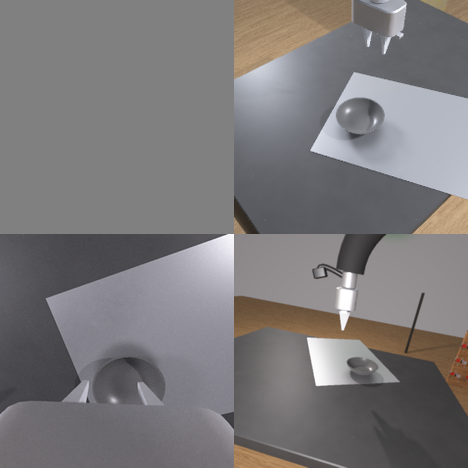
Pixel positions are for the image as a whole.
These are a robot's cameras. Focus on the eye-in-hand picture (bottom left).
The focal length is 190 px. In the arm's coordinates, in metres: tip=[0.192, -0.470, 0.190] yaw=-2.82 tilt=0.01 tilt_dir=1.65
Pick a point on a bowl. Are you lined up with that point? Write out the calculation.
Bowl: at (125, 380)
Spot straight below the gripper: (114, 332)
Error right in the picture ≈ 0.018 m
Error up in the picture ≈ -0.078 m
Picture right, in the arm's axes = (cos(yaw), sin(yaw)) = (cos(-2.82), sin(-2.82)) = (-0.949, -0.316)
Picture up, in the arm's axes = (-sin(yaw), cos(yaw)) = (0.316, -0.949)
Move = error right × picture right + error up × picture up = 0.018 × (-0.949, -0.316) + (-0.078) × (0.316, -0.949) = (-0.042, 0.068) m
New position = tip + move = (0.192, -0.470) + (-0.042, 0.068) = (0.150, -0.402) m
Distance to move = √((-0.042)² + 0.068²) = 0.080 m
Lined up (within 0.02 m)? 0.080 ≥ 0.02, so no
